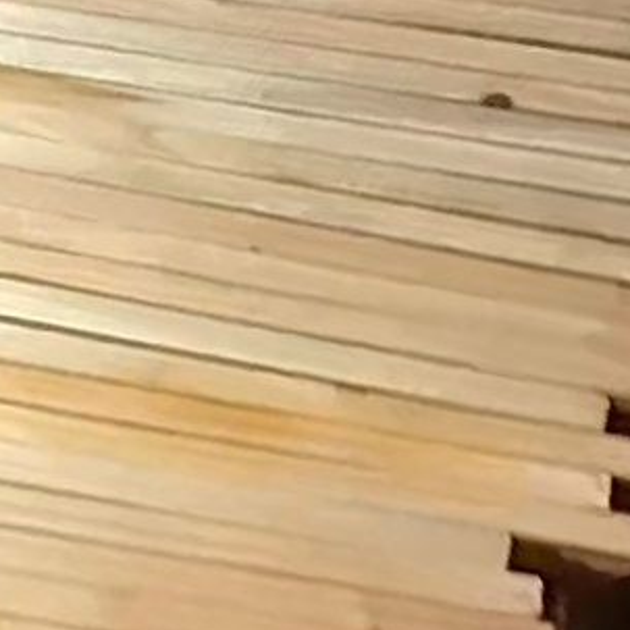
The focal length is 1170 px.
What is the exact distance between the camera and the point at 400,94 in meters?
0.608

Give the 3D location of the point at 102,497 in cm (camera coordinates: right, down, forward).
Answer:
(-9.5, 8.2, 51.5)

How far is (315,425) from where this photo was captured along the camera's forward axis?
53.7 cm

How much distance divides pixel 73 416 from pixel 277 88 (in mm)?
198

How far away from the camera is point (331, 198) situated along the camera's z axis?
22.90 inches

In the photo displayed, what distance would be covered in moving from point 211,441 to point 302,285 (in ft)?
0.287

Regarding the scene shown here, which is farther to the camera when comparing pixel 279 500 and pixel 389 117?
pixel 389 117

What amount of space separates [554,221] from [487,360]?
3.27 inches

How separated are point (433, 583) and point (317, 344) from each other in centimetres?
12.1

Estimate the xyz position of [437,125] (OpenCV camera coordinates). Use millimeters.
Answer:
(61, -95, 607)

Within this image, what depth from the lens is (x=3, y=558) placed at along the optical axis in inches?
19.73

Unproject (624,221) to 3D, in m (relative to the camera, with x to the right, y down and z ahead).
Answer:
(0.150, -0.045, 0.597)

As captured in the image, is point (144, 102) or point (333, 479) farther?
point (144, 102)

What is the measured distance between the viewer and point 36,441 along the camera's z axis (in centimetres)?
52.2

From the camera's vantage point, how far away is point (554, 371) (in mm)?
562

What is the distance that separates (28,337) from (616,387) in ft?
0.903

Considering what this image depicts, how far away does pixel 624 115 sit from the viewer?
2.028 feet

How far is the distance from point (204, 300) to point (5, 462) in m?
0.119

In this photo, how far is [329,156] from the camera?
1.935 ft

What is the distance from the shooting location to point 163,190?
0.570 meters
